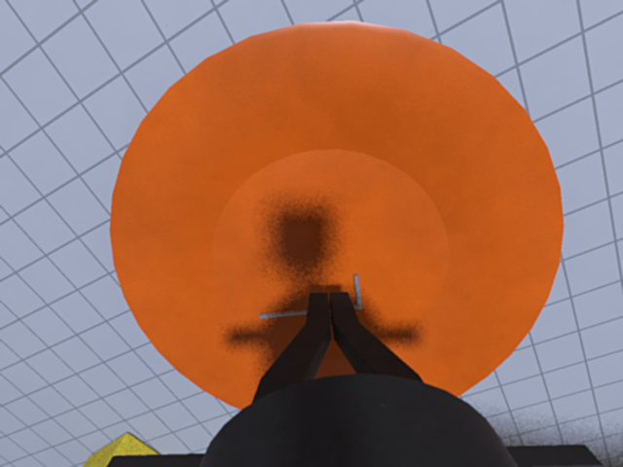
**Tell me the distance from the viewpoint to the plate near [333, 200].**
That's 168 millimetres.

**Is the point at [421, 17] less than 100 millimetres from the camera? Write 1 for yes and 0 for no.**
0

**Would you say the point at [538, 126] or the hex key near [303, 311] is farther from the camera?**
The hex key near [303, 311] sits farther back.

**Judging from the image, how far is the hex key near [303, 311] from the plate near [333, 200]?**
Around 77 millimetres, point to point.

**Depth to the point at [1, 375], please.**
Depth: 239 millimetres.

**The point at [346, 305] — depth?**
Its depth is about 146 millimetres.

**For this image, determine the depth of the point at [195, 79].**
136 millimetres.

